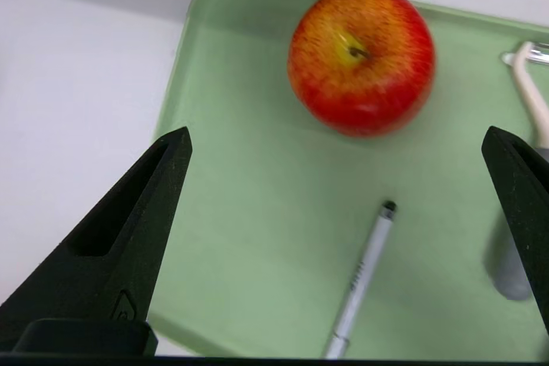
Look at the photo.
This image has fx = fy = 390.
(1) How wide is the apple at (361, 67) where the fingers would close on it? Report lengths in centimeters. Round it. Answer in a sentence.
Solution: The apple at (361, 67) measures 8 cm across.
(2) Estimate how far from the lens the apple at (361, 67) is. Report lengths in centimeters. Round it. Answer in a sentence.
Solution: The z-distance from the camera to the apple at (361, 67) is 19 cm.
